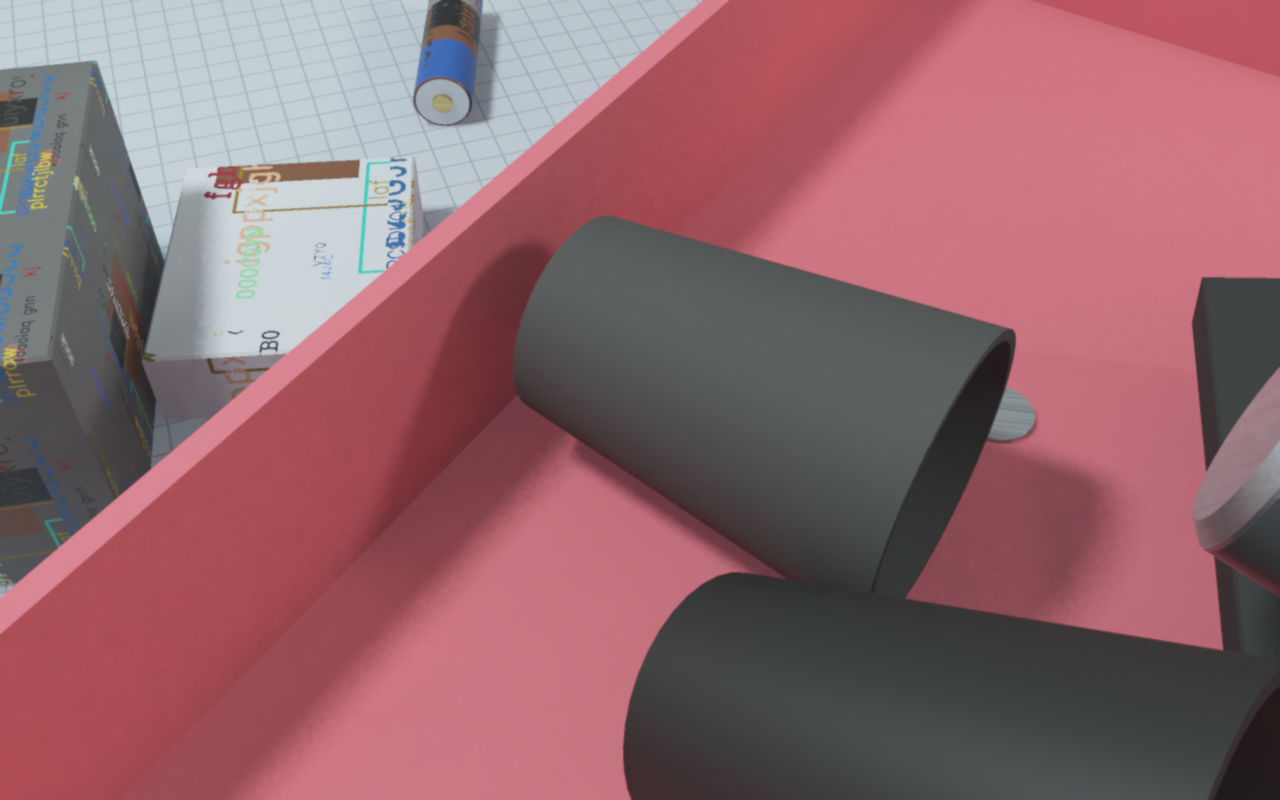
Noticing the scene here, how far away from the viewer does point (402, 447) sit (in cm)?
34.5

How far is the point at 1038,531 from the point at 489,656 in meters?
0.149

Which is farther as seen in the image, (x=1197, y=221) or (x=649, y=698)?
(x=1197, y=221)

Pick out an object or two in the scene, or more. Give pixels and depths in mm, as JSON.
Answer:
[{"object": "battery", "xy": [448, 61], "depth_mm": 475}]

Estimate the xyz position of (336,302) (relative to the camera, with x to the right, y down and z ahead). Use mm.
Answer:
(-87, -28, 383)

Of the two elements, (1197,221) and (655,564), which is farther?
(1197,221)

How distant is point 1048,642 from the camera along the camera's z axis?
232 mm

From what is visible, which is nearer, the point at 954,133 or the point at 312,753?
the point at 312,753

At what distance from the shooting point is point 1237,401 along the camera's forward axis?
34.1cm

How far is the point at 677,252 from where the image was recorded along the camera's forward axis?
327mm

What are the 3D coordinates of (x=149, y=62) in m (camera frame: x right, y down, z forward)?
(-0.188, -0.129, 0.511)

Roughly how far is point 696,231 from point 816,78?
3.67 inches

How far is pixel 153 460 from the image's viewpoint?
375 millimetres

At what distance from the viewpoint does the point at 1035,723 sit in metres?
0.215

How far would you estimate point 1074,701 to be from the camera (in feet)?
0.705

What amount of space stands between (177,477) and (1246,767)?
0.218 metres

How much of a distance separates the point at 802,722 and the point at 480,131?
30.1 centimetres

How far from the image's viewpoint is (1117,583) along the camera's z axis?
345 mm
